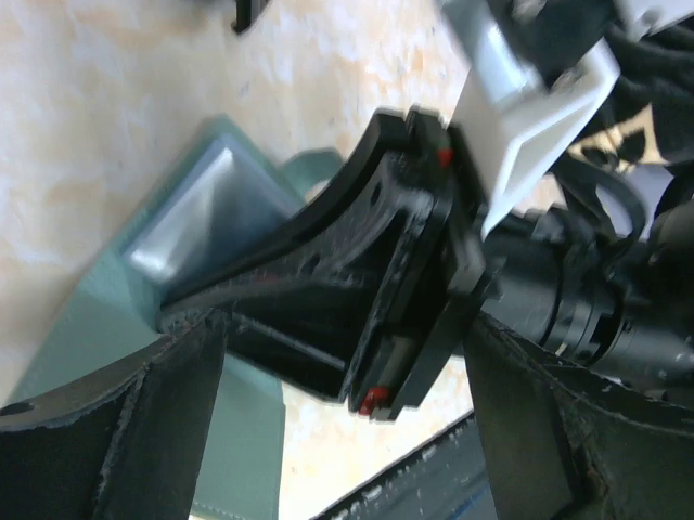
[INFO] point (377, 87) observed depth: 30.7 centimeters.
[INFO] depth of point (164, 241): 19.3 centimeters.
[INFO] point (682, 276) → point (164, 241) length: 18.5 centimeters.
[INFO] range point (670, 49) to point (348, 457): 49.2 centimeters.
